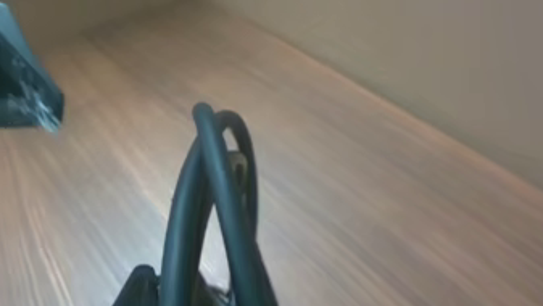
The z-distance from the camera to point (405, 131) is 76 centimeters.
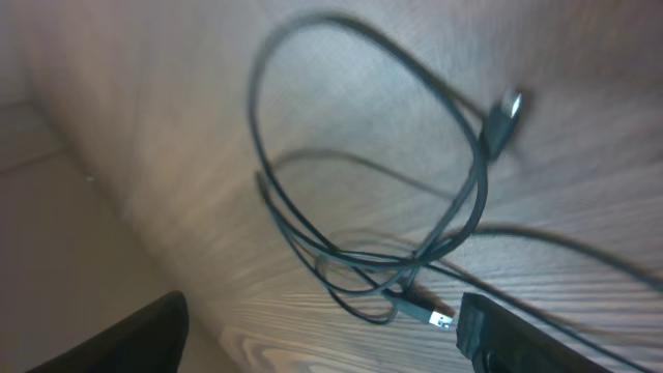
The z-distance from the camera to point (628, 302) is 15 centimeters.
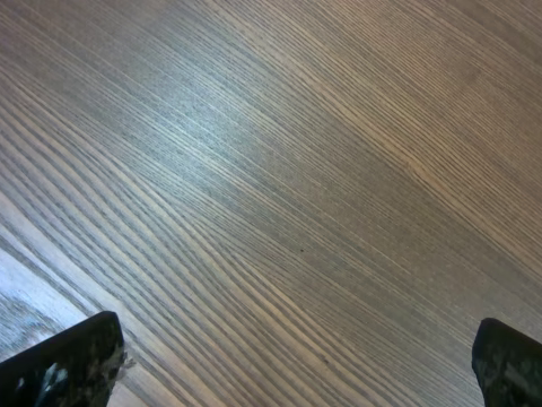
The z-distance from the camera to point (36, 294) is 26 centimeters.
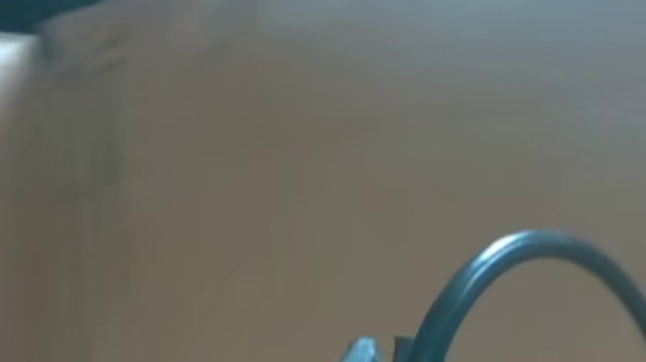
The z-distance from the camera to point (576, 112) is 37 centimeters.
